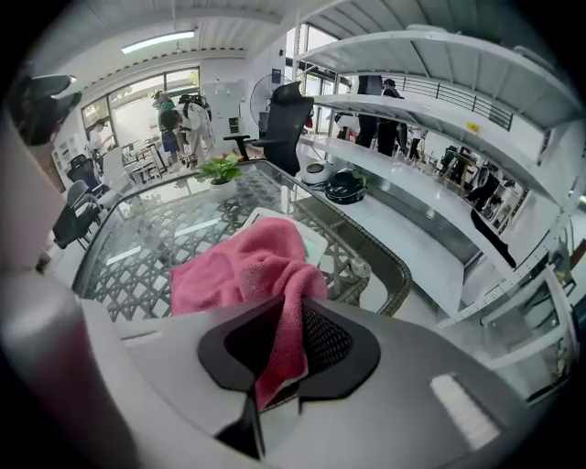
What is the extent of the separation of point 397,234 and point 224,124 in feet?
13.86

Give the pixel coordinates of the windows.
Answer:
(152, 105)

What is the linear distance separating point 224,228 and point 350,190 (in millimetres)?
1146

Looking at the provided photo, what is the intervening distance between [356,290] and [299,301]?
4.69 inches

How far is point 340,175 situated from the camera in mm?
1204

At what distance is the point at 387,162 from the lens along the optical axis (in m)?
0.88

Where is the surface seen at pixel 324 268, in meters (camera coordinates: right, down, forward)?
(0.047, 0.060, 0.197)

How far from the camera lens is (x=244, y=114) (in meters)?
2.89

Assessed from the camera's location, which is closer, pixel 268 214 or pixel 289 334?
pixel 289 334

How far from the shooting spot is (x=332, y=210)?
0.29 m

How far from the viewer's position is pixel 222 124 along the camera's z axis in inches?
109.55

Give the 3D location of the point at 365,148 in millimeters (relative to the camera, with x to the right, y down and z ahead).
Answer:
(710, -781, 1142)

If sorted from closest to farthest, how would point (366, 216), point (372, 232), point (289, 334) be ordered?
point (289, 334), point (372, 232), point (366, 216)

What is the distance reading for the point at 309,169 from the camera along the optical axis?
4.358 ft

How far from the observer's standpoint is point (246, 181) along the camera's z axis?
0.40 metres

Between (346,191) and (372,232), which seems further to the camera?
(346,191)

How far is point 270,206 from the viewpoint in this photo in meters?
0.31

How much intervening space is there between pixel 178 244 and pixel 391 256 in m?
0.38
